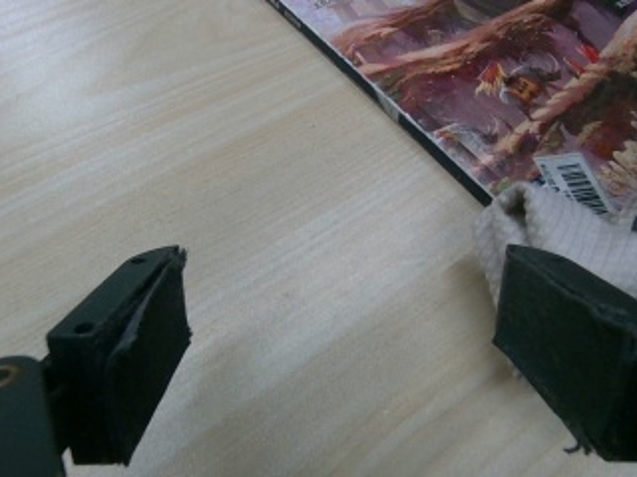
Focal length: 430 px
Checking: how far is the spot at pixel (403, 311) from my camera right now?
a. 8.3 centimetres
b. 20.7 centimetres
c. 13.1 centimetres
c
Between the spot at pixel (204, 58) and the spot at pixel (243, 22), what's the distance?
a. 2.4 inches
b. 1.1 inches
b
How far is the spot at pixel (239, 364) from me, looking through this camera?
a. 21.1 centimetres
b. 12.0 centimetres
b
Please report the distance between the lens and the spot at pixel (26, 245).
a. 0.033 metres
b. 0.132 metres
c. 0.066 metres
b
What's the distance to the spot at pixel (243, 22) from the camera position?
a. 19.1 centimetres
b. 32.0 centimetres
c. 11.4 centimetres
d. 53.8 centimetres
a
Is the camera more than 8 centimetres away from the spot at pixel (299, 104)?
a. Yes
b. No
a
